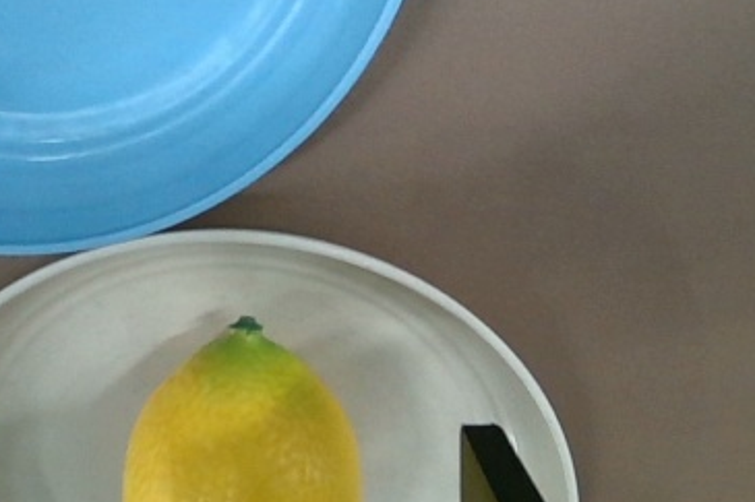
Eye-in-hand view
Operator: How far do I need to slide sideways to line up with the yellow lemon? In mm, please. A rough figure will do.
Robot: The arm's lateral step to align the jaws with the yellow lemon is 3 millimetres to the right.
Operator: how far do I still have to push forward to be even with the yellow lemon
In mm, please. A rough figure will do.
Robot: The approach depth from the fingertips to the yellow lemon is about 7 millimetres.
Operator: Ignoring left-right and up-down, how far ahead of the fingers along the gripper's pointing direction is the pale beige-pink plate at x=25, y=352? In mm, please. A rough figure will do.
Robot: The approach depth from the fingertips to the pale beige-pink plate is about 54 millimetres.
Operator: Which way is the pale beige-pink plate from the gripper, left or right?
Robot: Relative to the gripper, the pale beige-pink plate is on the left.
